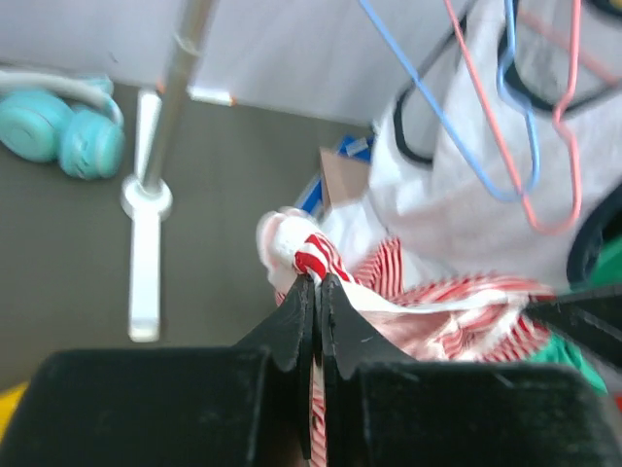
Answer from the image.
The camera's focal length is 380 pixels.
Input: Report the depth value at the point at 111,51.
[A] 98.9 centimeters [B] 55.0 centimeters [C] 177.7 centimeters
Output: B
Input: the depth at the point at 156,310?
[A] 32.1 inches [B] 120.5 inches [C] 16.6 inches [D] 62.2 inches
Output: C
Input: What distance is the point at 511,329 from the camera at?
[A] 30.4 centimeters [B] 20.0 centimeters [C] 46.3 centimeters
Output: A
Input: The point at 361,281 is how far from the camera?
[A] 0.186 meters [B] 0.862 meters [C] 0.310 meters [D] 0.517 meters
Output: D
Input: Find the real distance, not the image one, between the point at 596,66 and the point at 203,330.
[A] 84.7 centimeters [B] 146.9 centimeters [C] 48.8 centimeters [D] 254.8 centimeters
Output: C
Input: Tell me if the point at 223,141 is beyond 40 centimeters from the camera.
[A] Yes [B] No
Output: A
